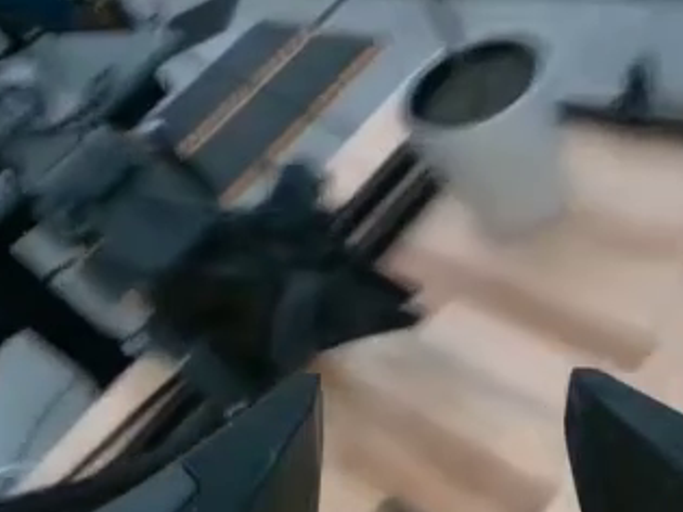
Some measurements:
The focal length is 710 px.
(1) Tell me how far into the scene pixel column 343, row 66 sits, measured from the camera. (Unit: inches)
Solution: 96.4 in
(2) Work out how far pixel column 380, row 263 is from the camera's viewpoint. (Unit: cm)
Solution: 69.0 cm
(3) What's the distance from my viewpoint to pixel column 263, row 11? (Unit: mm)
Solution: 3178 mm
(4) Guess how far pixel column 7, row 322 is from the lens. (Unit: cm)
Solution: 89.6 cm
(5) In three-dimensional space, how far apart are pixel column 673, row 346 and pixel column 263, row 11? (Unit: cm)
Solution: 301.8 cm
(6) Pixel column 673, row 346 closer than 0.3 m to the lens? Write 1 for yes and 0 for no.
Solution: 0
